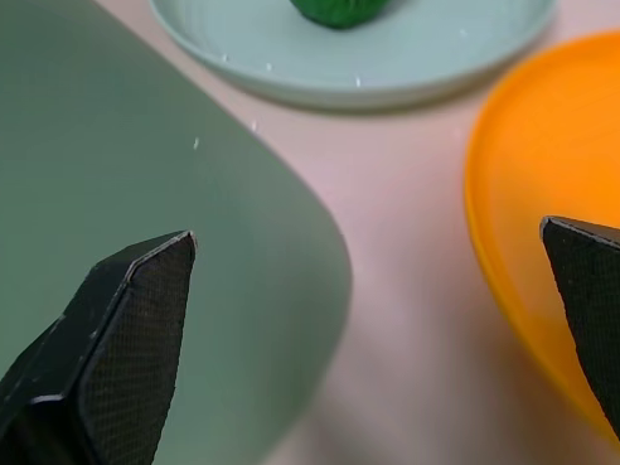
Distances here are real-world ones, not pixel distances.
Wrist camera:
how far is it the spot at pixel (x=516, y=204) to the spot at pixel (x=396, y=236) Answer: About 42 millimeters
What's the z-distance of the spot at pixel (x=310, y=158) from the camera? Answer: About 198 millimeters
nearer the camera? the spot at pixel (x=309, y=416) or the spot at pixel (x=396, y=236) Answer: The spot at pixel (x=309, y=416)
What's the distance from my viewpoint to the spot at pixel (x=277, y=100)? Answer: About 218 millimeters
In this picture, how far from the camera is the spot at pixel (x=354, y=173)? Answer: About 193 millimeters
